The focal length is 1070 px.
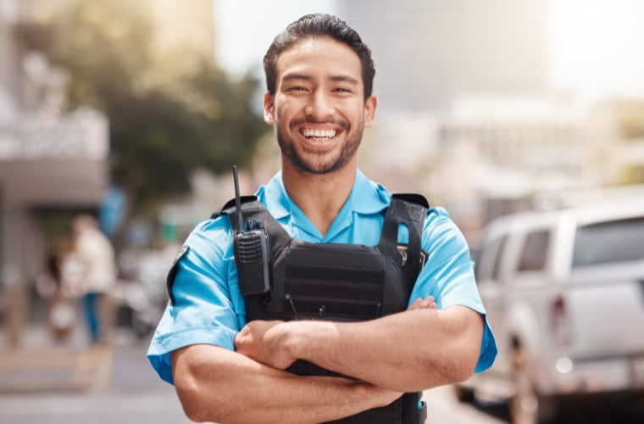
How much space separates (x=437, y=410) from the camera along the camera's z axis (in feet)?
37.0

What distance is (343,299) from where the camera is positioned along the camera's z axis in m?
2.66

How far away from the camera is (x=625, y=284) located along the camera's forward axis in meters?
8.11

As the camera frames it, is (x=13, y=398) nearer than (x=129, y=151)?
Yes

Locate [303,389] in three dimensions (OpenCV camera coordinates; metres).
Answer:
(-0.04, 0.42, 2.55)

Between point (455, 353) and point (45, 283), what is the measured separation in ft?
99.9

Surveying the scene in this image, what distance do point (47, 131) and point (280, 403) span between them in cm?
2033

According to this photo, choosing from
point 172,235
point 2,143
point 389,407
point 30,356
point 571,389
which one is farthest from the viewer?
point 172,235

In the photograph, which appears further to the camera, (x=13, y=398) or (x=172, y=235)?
(x=172, y=235)

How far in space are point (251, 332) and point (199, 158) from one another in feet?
108

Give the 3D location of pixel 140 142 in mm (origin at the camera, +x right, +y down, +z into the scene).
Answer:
(-5642, -2144, 33188)

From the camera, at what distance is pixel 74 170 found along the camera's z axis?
93.3ft

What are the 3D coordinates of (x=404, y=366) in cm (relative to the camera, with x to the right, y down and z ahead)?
(20, 37, 256)

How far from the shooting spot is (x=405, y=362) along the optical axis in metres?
2.56

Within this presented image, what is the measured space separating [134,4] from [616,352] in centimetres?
2742

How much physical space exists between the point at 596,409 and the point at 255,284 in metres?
8.17

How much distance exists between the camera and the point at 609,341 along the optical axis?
8023mm

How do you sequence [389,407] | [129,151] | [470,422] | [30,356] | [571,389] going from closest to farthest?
1. [389,407]
2. [571,389]
3. [470,422]
4. [30,356]
5. [129,151]

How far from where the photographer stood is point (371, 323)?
2568 millimetres

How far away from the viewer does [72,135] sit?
2214cm

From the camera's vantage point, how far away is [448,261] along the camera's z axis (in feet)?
8.83

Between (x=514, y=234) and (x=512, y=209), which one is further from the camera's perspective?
(x=512, y=209)

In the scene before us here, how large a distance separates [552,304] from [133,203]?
29505mm
